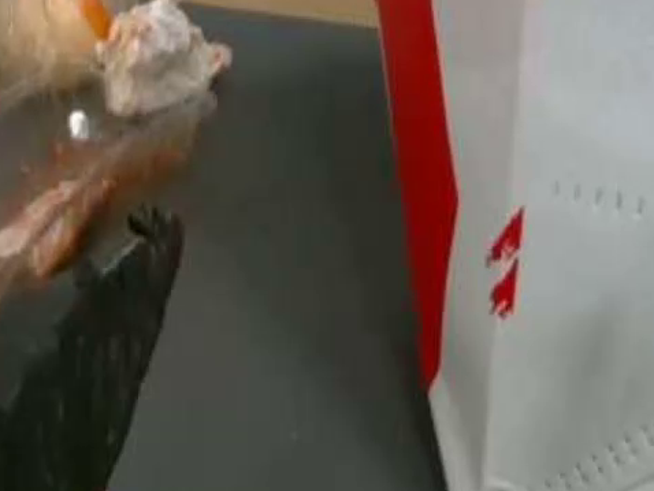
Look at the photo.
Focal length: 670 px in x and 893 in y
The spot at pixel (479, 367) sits 18.3 centimetres from the camera.
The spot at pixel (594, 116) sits 15.0 centimetres from the camera.
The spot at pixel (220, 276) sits 32.2 centimetres from the camera.
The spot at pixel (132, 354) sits 10.9 centimetres from the camera.
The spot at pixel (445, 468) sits 20.8 centimetres from the camera.
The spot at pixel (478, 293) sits 17.8 centimetres from the camera.
